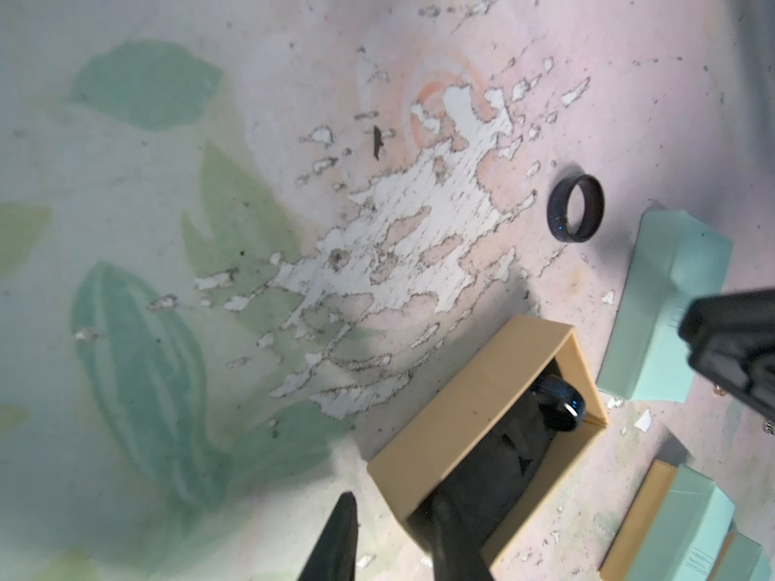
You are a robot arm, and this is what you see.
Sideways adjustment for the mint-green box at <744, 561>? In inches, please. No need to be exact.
right by 11
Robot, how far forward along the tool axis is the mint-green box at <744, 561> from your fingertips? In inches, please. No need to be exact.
3
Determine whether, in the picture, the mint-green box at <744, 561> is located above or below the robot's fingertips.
below
